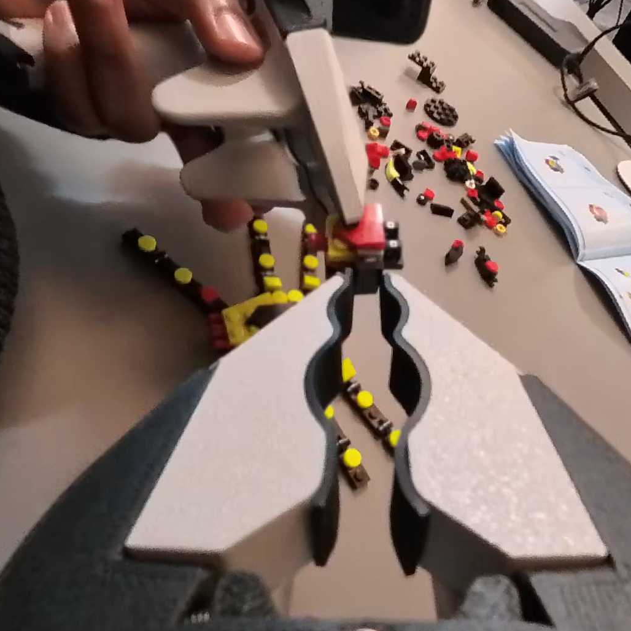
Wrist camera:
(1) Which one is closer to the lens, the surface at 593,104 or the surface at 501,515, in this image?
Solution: the surface at 501,515
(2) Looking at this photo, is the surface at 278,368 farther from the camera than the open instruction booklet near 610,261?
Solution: no
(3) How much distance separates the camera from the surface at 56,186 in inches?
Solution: 10.2 inches
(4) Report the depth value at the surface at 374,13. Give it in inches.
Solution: 9.7 inches
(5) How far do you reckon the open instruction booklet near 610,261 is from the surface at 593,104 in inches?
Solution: 10.9 inches
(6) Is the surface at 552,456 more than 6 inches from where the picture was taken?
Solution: no
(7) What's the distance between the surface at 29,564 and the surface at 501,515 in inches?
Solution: 2.4 inches
